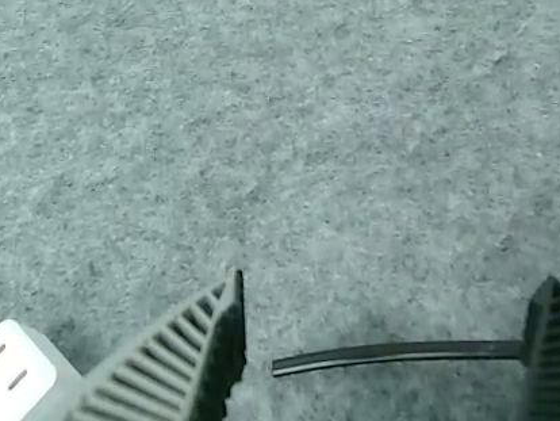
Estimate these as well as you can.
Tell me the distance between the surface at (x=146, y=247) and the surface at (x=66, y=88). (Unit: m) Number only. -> 0.098
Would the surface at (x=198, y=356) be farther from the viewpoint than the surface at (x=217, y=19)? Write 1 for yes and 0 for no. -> 0
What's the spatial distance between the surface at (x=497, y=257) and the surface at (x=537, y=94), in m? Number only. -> 0.074
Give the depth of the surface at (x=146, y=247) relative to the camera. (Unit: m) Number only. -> 0.223
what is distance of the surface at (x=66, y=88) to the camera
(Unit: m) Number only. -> 0.276
